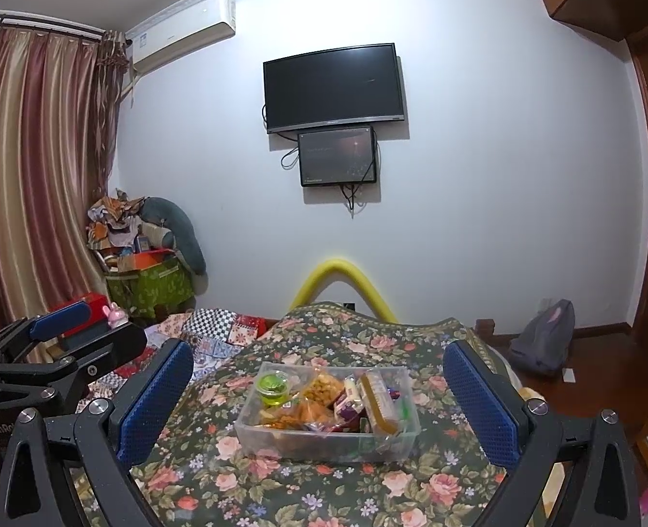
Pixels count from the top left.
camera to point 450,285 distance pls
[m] Roughly 1.53 m.
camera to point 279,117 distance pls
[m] Roughly 1.43 m.
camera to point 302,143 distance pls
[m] Roughly 1.44 m.
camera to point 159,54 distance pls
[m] Roughly 1.46 m.
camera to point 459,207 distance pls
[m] Roughly 1.41 m.
